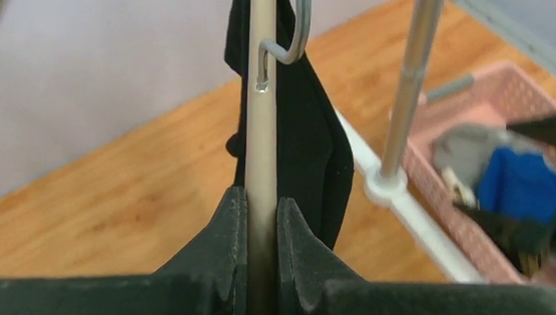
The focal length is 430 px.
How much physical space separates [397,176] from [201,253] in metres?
0.512

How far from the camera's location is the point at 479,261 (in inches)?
20.51

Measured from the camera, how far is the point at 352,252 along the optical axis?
0.573 meters

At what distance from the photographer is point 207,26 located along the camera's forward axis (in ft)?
2.108

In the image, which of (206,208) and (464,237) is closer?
(464,237)

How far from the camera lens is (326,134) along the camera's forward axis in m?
0.201

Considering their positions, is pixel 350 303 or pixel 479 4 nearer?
pixel 350 303

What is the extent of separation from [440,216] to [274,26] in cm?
48.3

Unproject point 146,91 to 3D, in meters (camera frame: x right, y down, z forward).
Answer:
(-0.204, -0.102, 0.667)

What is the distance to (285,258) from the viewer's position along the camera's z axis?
0.299 ft

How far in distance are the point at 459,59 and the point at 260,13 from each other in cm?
67.4

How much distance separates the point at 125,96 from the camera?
65.0cm

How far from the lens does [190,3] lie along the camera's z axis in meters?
0.597

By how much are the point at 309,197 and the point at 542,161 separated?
45.2 centimetres

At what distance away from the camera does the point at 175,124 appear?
2.310ft

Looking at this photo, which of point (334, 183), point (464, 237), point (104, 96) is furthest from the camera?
point (104, 96)

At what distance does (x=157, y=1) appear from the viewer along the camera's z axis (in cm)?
56.6

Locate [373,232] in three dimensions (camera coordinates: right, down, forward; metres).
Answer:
(0.128, 0.100, 0.586)

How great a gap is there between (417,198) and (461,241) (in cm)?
8.3

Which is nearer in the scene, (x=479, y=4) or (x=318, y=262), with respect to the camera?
(x=318, y=262)

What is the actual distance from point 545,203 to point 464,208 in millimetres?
216

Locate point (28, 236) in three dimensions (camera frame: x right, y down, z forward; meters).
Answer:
(-0.359, 0.113, 0.614)

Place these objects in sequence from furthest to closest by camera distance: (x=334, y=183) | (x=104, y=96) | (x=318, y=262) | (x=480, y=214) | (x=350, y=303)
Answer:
1. (x=104, y=96)
2. (x=480, y=214)
3. (x=334, y=183)
4. (x=318, y=262)
5. (x=350, y=303)
